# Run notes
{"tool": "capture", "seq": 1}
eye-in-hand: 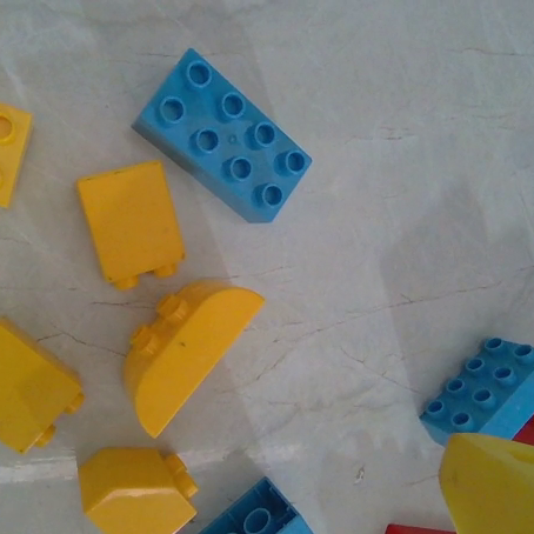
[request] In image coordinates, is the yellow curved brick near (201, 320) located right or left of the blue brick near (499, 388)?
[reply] left
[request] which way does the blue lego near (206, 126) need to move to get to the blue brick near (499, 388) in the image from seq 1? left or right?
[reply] right
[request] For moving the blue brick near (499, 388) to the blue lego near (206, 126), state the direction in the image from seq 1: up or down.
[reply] up
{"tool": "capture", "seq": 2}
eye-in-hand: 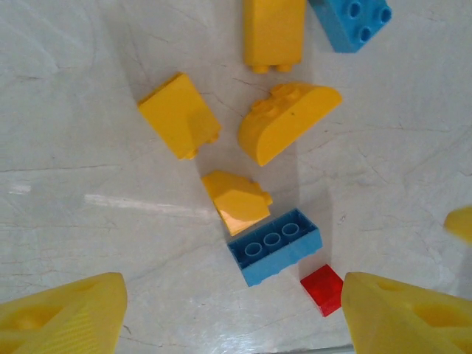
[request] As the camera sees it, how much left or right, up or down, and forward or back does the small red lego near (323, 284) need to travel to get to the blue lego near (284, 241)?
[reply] left: 4.3 centimeters, up: 4.8 centimeters and back: 3.9 centimeters
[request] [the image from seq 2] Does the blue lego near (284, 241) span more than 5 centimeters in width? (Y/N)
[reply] N
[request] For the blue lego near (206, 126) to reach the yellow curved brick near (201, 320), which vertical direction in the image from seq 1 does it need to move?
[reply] down
